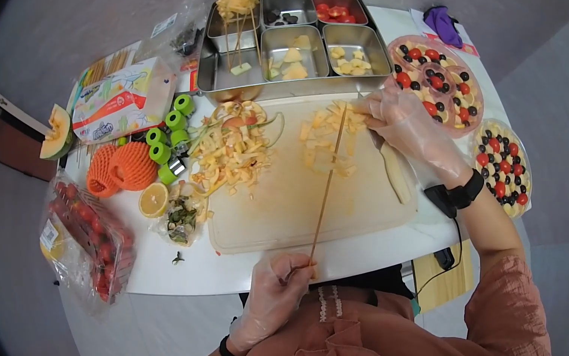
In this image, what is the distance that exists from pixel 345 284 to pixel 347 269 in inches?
4.97

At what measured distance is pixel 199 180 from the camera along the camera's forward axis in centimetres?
35.0

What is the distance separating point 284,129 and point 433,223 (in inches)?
11.59

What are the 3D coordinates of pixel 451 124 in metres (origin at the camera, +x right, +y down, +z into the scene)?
(0.311, -0.103, 0.345)

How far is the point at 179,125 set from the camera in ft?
1.167

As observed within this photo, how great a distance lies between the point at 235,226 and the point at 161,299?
90.0 cm

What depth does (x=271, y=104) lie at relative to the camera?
379 mm

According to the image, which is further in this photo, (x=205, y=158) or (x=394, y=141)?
(x=205, y=158)

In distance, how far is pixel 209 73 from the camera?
0.411 m

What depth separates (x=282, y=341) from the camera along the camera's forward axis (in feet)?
0.769

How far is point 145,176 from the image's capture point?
1.053 ft

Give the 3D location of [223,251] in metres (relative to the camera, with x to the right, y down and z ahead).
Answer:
(-0.094, 0.110, 0.332)

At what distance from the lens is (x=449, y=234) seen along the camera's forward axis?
321 millimetres

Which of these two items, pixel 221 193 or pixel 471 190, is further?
pixel 221 193

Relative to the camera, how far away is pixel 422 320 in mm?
905

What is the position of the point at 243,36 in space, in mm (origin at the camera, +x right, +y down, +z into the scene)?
(-85, -264, 374)

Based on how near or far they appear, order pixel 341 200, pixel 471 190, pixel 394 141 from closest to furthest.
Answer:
pixel 471 190
pixel 394 141
pixel 341 200

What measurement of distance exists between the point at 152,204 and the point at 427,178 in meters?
0.422

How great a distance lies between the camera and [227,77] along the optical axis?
465 mm

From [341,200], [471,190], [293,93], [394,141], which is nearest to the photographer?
[471,190]

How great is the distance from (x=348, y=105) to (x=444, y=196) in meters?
0.218

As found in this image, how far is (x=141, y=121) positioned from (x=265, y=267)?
31.0cm
